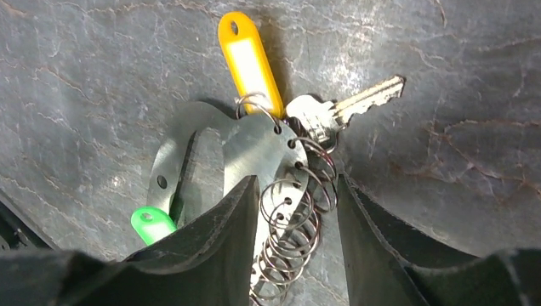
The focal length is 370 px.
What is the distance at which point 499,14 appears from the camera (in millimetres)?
102

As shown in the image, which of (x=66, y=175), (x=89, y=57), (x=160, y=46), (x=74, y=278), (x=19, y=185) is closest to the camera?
(x=74, y=278)

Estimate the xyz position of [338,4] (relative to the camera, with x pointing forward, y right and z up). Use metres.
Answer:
(0.128, 0.024, 0.053)

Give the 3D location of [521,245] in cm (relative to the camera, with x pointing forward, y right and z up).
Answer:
(11.9, 8.7, -3.2)

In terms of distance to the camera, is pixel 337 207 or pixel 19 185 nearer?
pixel 337 207

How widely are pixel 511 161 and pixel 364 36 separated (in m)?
0.065

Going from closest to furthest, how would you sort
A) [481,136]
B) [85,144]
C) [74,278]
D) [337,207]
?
1. [74,278]
2. [481,136]
3. [337,207]
4. [85,144]

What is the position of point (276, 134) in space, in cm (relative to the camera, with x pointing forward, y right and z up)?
(15.1, 0.3, 0.8)

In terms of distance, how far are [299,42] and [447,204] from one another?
8.2 centimetres

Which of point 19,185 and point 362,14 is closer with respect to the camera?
point 362,14

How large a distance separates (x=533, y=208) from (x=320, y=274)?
0.316 feet

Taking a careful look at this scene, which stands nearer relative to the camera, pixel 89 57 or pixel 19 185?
pixel 89 57

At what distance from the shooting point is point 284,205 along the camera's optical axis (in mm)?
160

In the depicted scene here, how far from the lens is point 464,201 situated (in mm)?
126

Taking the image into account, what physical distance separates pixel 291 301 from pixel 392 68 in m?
0.129

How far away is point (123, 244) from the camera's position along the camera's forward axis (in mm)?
265

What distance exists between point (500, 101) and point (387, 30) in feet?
0.143

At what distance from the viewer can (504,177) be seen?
11.6 cm

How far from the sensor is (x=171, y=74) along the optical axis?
0.610ft

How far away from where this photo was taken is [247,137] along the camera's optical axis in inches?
6.29

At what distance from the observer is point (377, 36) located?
0.124 metres

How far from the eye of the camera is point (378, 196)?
5.67 inches
